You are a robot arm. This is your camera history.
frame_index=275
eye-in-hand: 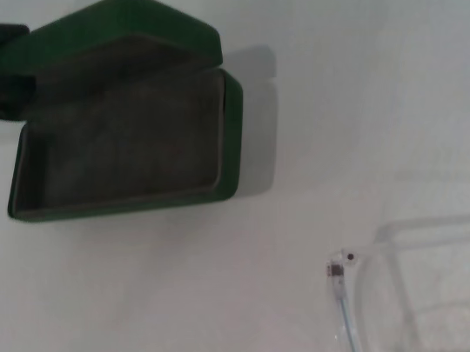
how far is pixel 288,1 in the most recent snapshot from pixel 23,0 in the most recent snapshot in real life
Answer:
244 mm.
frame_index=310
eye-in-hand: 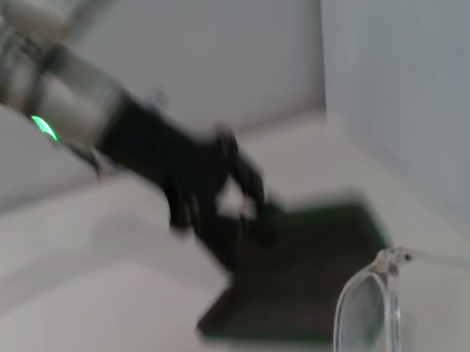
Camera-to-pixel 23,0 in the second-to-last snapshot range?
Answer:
460 mm.
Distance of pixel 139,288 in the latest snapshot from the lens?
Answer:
619 mm.
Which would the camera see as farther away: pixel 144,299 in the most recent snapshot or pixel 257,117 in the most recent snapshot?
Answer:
Pixel 257,117 in the most recent snapshot.
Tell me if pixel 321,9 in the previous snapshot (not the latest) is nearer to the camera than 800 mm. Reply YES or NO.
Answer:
YES.
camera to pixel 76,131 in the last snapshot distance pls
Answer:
391 mm.
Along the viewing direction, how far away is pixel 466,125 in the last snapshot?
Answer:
575 mm.
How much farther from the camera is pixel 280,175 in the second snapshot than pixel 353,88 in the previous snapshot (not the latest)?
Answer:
500 mm.
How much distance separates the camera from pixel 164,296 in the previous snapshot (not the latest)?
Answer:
306 mm.
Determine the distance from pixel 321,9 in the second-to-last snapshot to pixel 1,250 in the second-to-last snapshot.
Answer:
268 mm.
